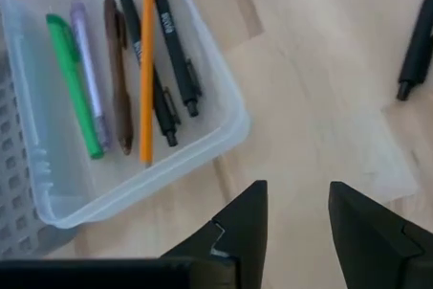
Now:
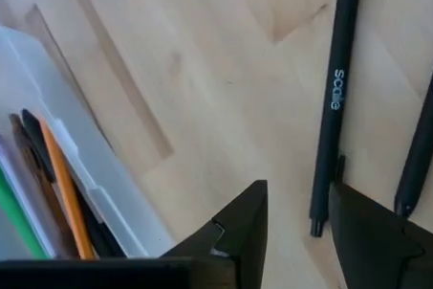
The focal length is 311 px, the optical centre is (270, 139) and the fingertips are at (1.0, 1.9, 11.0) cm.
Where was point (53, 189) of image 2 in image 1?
[122, 54]
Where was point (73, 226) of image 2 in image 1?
[140, 92]
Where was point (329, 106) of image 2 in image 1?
out of view
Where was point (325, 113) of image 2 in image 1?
out of view
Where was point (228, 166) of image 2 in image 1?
[320, 42]
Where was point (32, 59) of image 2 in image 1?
out of view
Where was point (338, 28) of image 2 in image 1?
out of view
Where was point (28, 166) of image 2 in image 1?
[107, 33]
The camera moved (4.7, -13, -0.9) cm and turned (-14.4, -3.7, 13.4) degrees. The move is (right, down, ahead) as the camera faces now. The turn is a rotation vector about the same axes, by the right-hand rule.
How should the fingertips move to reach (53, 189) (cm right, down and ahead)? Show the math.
Match in image 1: (122, 54)
Lens distortion: small
Without the rotation = (122, 54) rotated by (14.4, 3.7, -13.4) degrees = (108, 5)
Shift in y = 5 - 189 = -184 px
Pixels from centre = 5 - 139 = -134 px
Depth = (focal length * move down - pixels from centre * move ahead) / shift = (311 * (-13) - (-134) * (-0.9)) / (-184) = (-4043 - 120.6) / (-184) = -4163.6 / (-184) = 22.6 cm
Right of the camera: about -16.0 cm
Down from the camera: about 3.7 cm
From the fingertips = (right, down, depth) - fingertips = (-16.0, 3.7, 22.6) - (1.0, 1.9, 11.0) = (-17.0, 1.8, 11.6) cm
Would the fingertips close on that exact spot? no
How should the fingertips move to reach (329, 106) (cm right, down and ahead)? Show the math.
Match in image 1: out of view, so can't triangulate
Depth: about 15.1 cm
Right of the camera = (x - centre x) * depth / focal length = (329 - 270) * 15.1 / 311 = 2.9 cm
Down from the camera = (y - centre y) * depth / focal length = (106 - 139) * 15.1 / 311 = -1.6 cm
From the fingertips = (right, down, depth) - fingertips = (2.9, -1.6, 15.1) - (1.0, 1.9, 11.0) = (1.9, -3.5, 4.1) cm
Would the fingertips close on that exact spot? no
